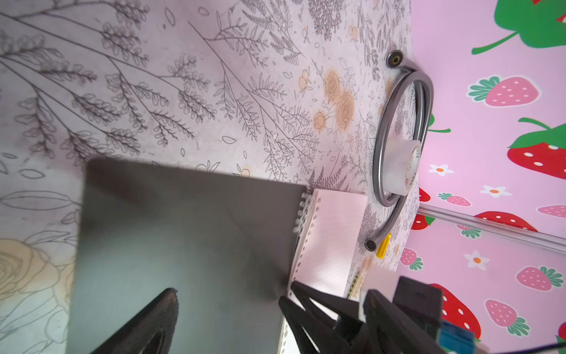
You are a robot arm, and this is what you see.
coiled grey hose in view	yes
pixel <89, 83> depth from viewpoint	9.0 centimetres
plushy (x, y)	not in the image
